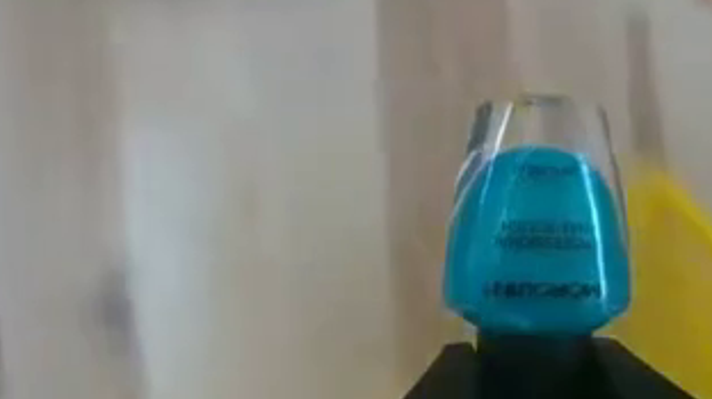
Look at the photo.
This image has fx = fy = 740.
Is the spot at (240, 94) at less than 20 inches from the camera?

yes

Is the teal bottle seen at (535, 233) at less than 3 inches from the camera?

no

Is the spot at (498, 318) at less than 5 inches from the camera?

yes

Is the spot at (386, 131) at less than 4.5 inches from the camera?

no

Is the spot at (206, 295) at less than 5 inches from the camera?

no

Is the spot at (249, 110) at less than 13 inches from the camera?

yes

